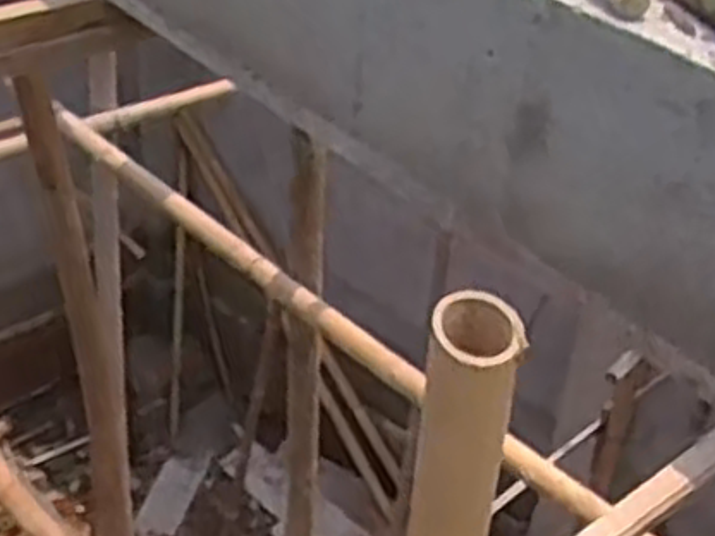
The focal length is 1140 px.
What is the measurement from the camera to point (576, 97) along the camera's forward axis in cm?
112.7

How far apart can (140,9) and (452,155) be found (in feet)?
1.996

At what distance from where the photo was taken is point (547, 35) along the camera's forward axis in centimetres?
112.8

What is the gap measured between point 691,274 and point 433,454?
382 mm

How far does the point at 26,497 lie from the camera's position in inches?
78.59

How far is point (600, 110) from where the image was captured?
110.7 centimetres

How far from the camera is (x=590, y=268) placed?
1.215m

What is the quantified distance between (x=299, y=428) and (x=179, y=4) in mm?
1484

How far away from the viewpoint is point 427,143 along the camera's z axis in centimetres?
133.8

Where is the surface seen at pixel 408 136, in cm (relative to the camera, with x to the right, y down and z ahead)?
(6.0, -15.6, 135.6)

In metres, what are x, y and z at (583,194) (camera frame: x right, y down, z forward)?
(0.235, -0.076, 1.180)

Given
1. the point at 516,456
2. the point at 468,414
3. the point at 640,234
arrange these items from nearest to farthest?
the point at 468,414
the point at 640,234
the point at 516,456

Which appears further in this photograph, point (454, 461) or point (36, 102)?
point (36, 102)

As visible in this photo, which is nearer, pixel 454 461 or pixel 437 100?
pixel 454 461

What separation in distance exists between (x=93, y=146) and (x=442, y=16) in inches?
70.71

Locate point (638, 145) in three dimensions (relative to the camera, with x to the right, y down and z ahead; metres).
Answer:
(0.271, -0.119, 1.091)

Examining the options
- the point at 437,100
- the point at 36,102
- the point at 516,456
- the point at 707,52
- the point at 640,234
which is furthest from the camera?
the point at 36,102

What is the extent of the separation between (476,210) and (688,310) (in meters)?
0.295

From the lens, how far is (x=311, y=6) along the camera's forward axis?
4.566 ft

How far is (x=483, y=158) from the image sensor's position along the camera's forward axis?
4.183 ft

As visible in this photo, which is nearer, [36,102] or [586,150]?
[586,150]

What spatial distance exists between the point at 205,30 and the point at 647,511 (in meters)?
0.902

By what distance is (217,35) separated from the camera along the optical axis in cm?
156.3
